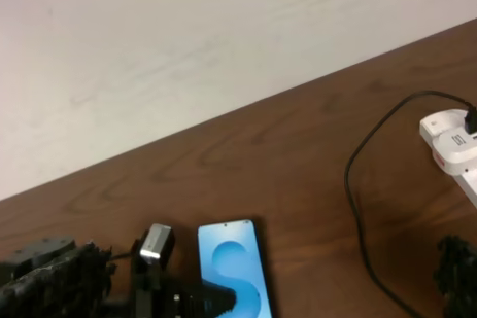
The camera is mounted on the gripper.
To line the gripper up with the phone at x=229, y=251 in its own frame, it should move 0.04 m to the left and 0.21 m down.
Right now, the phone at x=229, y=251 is 0.34 m from the gripper tips.
